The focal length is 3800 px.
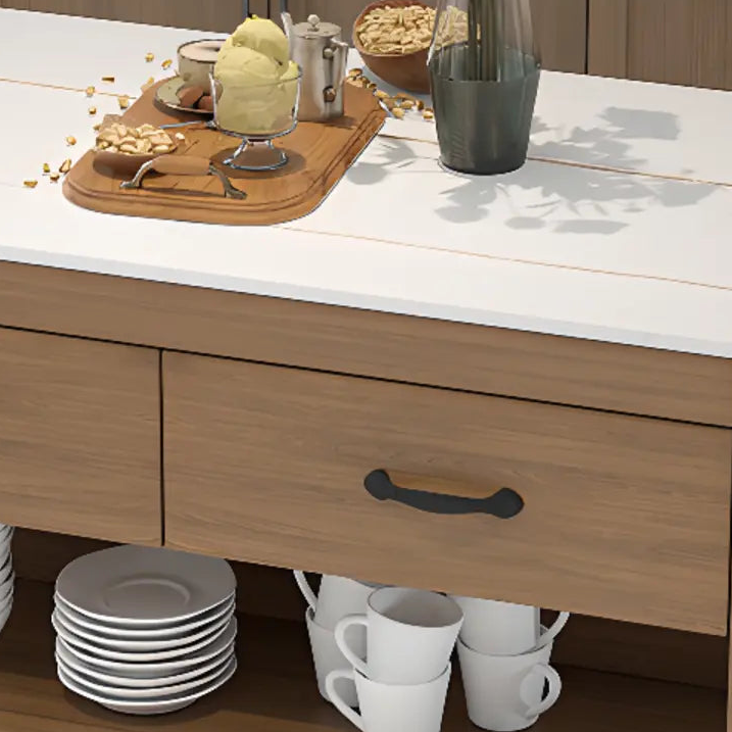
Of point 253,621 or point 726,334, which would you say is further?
point 253,621

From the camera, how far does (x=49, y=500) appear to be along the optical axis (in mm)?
3802

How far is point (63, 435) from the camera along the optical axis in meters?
3.75

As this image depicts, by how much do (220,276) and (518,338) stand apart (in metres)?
0.30

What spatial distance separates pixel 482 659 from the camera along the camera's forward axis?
3939 mm

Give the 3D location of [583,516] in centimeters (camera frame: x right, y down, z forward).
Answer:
(20, 14, 352)

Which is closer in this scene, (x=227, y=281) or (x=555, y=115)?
(x=227, y=281)

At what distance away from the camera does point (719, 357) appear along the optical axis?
11.1ft

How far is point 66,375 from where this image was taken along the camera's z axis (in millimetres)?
3714

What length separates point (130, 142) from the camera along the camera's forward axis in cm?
388

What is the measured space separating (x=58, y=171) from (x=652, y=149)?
639 mm

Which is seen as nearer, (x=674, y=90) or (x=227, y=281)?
(x=227, y=281)

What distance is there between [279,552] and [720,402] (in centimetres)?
52

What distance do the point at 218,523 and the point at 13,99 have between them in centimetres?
75

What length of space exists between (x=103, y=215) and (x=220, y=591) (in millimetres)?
578

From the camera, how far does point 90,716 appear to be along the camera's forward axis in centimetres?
404

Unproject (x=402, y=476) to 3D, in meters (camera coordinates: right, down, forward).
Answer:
(0.03, 0.10, 3.60)

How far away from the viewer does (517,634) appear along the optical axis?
3.97 m

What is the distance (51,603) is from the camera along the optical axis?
4.43 meters

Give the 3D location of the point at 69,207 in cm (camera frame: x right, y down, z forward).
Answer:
(-30, -16, 382)

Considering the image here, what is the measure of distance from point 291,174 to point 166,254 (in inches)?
11.3
